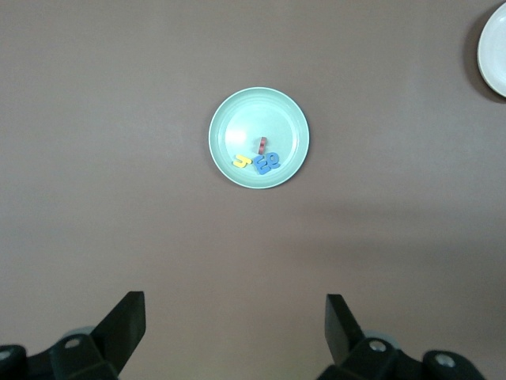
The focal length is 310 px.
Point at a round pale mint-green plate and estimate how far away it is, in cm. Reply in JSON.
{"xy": [254, 114], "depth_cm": 62.3}
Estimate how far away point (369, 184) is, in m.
0.638
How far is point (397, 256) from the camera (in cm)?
65.3
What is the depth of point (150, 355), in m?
0.689
